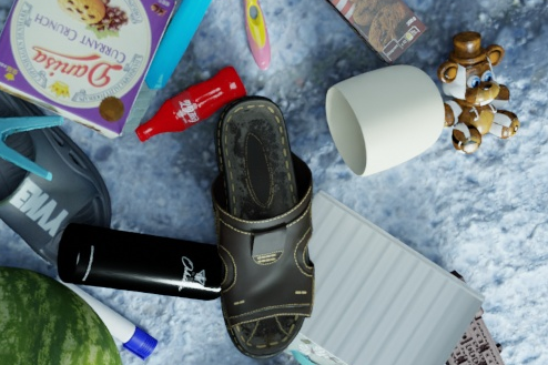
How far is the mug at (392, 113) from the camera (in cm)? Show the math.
Edges: (331, 136), (441, 96)
Real size across the view ≈ 11.9 cm
Size in the image = sqrt((441 - 331)^2 + (136 - 96)^2) = 117 px
Focal length ≈ 1020 px
Distance from the camera = focal length * real size / size in the image = 1020 * 11.9 / 117 = 103.7 cm
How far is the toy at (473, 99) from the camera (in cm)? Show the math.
Edges: (455, 35), (479, 146)
Real size across the view ≈ 11.7 cm
Size in the image = sqrt((479 - 455)^2 + (146 - 35)^2) = 114 px
Distance from the camera = focal length * real size / size in the image = 1020 * 11.7 / 114 = 104.7 cm
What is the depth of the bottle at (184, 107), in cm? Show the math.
Edges: (136, 135), (240, 78)
Real size across the view ≈ 12.1 cm
Size in the image = sqrt((240 - 136)^2 + (135 - 78)^2) = 119 px
Distance from the camera = focal length * real size / size in the image = 1020 * 12.1 / 119 = 103.7 cm
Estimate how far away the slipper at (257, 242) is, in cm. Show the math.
Edges: (260, 97), (266, 357)
Real size across the view ≈ 26.2 cm
Size in the image = sqrt((266 - 260)^2 + (357 - 97)^2) = 260 px
Distance from the camera = focal length * real size / size in the image = 1020 * 26.2 / 260 = 102.8 cm
